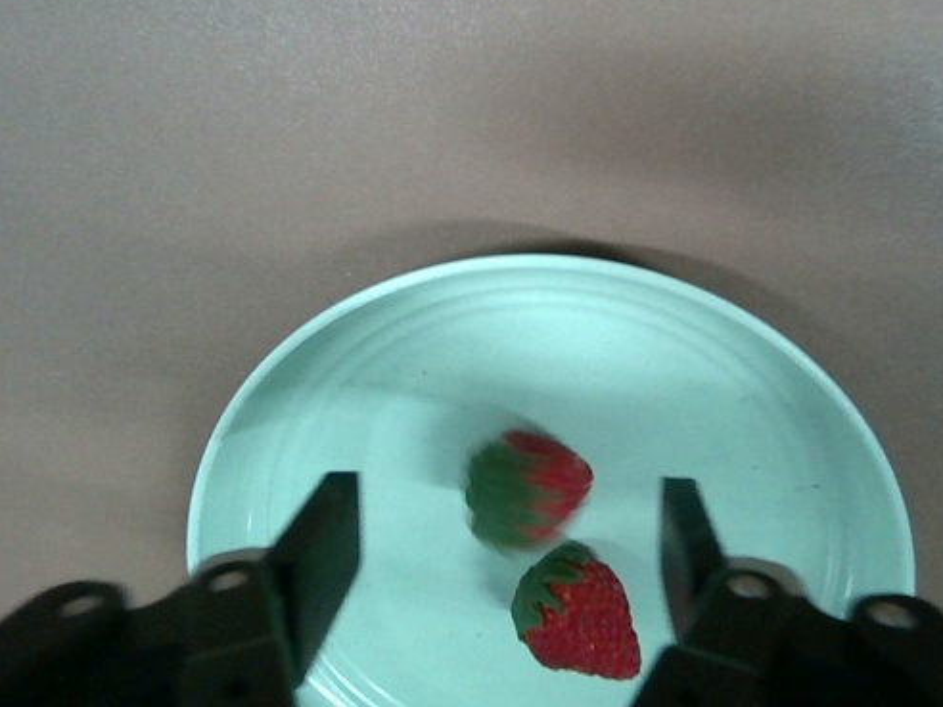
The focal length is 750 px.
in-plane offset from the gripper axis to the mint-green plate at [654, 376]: 3.7 centimeters to the right; 2.5 centimeters up
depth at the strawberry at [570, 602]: 20.2 centimeters
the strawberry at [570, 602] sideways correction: 1.4 centimeters to the right
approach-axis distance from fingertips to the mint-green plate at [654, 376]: 4.3 centimeters
